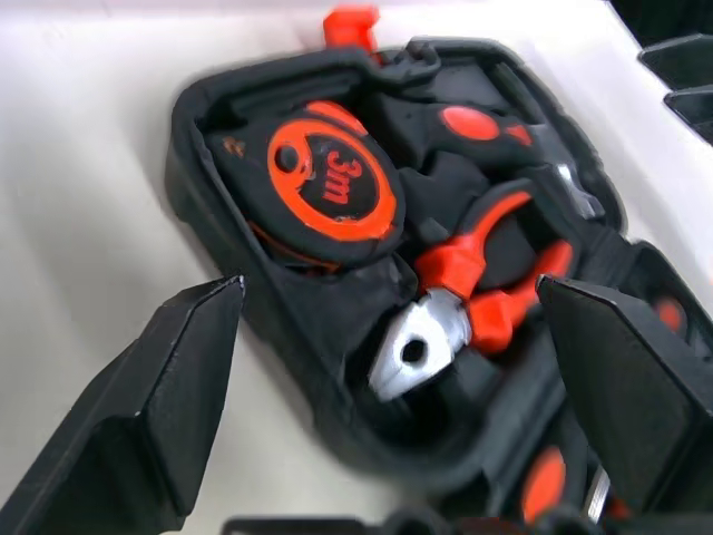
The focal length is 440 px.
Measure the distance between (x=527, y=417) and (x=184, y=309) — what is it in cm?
12.4

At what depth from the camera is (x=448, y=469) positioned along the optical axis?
12.9 cm

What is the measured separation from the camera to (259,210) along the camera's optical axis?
0.417 feet

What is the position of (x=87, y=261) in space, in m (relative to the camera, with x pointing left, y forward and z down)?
(0.078, 0.127, -0.002)

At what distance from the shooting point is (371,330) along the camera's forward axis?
0.452 ft

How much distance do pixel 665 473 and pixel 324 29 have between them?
0.202m

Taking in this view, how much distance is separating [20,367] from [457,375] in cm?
12.5

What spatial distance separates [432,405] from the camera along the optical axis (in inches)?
5.62

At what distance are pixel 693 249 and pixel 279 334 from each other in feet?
1.198

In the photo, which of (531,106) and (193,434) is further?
(531,106)

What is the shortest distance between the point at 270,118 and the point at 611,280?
0.175 metres

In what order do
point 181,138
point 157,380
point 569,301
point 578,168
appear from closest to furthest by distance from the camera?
point 157,380 → point 569,301 → point 181,138 → point 578,168

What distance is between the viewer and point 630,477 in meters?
0.071

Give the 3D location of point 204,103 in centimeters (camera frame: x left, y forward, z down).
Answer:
(4.7, 13.4, -5.1)

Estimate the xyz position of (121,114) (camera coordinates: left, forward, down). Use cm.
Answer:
(8.0, 14.9, -5.3)

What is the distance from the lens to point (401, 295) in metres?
0.147

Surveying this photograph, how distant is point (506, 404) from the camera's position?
147 millimetres

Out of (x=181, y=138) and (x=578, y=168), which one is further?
(x=578, y=168)

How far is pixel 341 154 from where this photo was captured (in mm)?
150

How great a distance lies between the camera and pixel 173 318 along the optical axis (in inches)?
2.88

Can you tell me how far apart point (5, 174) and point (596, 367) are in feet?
0.522

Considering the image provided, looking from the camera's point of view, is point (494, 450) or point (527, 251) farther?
point (527, 251)

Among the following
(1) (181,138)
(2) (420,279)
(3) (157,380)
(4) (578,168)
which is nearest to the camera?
(3) (157,380)
